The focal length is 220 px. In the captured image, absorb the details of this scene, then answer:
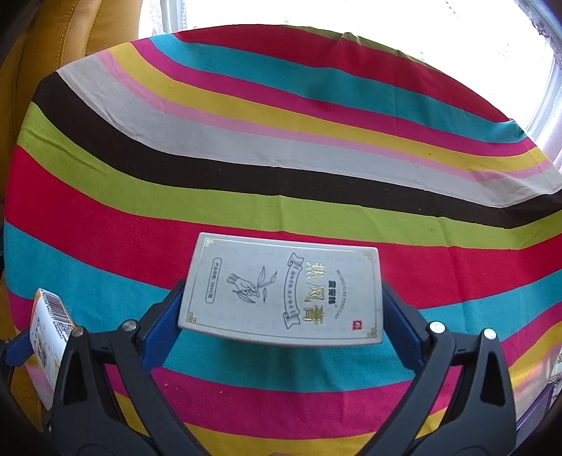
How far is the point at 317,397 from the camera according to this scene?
112mm

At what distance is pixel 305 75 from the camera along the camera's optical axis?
0.307m

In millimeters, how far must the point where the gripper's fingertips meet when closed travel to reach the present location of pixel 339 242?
78

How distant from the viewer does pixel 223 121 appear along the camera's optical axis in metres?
0.268

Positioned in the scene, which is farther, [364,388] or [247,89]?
[247,89]

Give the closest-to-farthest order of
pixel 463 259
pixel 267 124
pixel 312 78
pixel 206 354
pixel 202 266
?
pixel 202 266 < pixel 206 354 < pixel 463 259 < pixel 267 124 < pixel 312 78

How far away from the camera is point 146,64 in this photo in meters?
0.210

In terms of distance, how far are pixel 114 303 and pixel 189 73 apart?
33.6cm

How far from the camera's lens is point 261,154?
25.2 centimetres

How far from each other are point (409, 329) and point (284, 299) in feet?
0.181

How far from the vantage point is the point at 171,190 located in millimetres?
206

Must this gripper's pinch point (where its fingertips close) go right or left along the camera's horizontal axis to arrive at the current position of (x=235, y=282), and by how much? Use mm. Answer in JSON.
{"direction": "left", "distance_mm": 23}

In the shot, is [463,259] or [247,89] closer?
[463,259]

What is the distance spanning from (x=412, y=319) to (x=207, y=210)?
0.186 metres

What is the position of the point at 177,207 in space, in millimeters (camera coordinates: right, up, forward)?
(-107, 11, 196)

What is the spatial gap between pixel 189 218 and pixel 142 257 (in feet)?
0.195

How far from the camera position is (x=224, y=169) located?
232 millimetres

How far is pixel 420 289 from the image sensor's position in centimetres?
16.4

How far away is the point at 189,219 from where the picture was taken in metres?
0.191

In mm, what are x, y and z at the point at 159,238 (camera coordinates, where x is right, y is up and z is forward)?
(-115, -19, 176)

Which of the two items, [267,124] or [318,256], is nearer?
[318,256]

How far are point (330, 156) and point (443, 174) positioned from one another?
199 mm

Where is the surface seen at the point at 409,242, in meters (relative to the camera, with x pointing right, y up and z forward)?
(0.127, -0.024, 0.194)

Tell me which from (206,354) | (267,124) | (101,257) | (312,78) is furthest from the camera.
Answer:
(312,78)

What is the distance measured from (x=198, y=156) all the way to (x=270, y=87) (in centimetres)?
18.0

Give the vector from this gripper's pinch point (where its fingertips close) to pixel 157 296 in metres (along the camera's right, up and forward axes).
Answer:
(-0.104, -0.027, 0.016)

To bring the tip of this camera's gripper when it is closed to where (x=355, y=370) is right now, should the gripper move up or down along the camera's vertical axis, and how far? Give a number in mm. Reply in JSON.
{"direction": "down", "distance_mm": 76}
